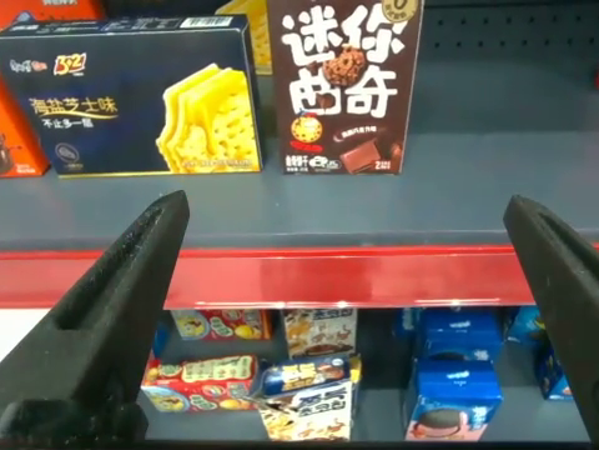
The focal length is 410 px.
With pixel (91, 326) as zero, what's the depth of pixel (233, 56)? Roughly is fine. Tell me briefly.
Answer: Approximately 176 millimetres.
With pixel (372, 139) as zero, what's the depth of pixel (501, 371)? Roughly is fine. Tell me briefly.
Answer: Pixel (501, 371) sits 323 millimetres further back.
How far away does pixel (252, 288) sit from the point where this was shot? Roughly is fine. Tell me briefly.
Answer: Somewhere near 261 millimetres.
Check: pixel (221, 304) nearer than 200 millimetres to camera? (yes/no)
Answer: no
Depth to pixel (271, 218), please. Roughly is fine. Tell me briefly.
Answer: It's about 274 millimetres away.
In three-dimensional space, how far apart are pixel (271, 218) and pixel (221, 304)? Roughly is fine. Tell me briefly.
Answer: They're about 64 millimetres apart.
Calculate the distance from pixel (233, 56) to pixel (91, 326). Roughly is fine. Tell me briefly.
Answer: Close to 214 millimetres.
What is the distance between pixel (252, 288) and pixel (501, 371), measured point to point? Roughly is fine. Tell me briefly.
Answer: Just about 515 millimetres.
